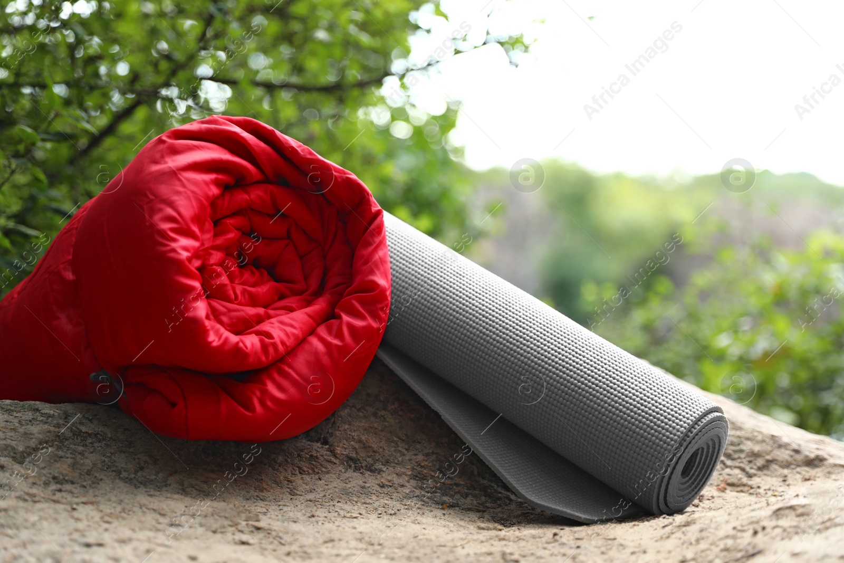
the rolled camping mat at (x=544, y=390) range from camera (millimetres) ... 764
